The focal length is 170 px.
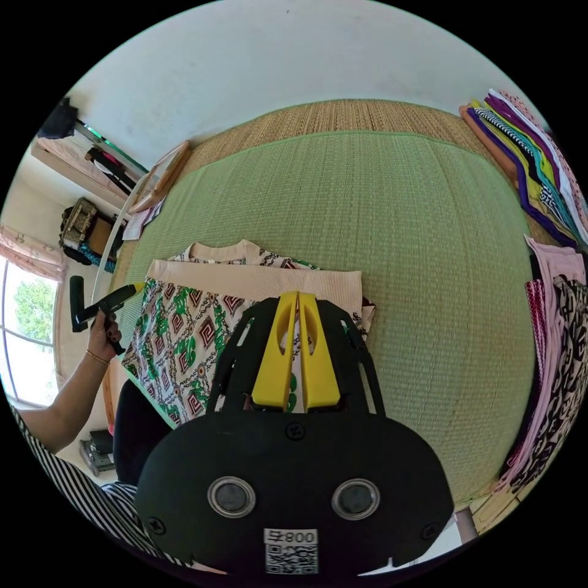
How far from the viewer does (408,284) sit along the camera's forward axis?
0.254 metres

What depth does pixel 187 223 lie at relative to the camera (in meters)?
0.517

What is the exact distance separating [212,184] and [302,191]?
392 mm

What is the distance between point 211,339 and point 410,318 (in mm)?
410

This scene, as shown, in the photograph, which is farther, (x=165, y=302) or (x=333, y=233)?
(x=165, y=302)

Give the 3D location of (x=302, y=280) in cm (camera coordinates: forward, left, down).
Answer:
(31.7, -2.0, -3.6)

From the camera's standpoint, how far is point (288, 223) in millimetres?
363

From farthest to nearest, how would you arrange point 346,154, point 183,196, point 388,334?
point 183,196, point 346,154, point 388,334

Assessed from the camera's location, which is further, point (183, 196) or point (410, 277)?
point (183, 196)

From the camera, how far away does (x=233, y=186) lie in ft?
1.531

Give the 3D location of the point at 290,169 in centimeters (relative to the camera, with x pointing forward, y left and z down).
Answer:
(40.0, 0.3, -36.4)

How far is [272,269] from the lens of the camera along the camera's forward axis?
342 mm

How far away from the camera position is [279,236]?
0.364 meters

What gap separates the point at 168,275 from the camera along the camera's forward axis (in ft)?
1.578

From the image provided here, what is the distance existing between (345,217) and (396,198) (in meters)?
0.127

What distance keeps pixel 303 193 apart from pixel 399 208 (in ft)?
0.730

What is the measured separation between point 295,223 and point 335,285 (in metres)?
0.172

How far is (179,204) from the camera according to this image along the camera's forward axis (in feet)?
1.913

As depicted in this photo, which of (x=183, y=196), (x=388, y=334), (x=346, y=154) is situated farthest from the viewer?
(x=183, y=196)

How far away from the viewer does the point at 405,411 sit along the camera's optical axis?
0.211m

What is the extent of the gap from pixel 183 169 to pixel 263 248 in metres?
0.901

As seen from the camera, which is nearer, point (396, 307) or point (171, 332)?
point (396, 307)

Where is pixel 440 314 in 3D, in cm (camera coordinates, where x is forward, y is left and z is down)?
(22.3, -25.1, 2.5)
